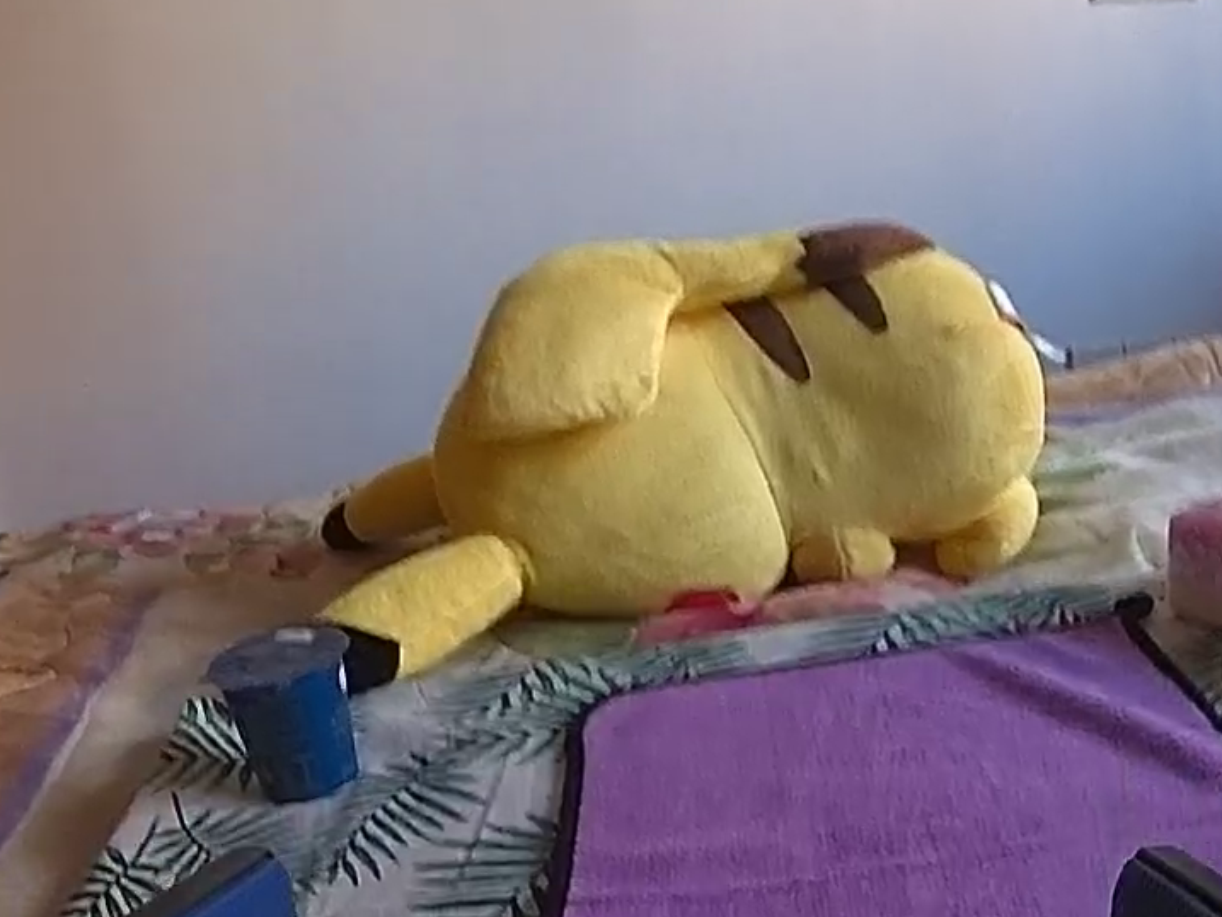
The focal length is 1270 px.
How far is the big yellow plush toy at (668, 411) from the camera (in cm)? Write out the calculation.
Physical size ≈ 22.0 cm
Opposite edges: (639, 243), (700, 592)
Size in the image = √((700 - 639)² + (592 - 243)²) = 354 px
Depth = focal length · physical size / size in the image = 1270 · 22.0 / 354 = 78.9 cm
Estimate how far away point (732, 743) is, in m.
0.57
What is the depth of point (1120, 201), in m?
1.76
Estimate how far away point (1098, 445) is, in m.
0.97
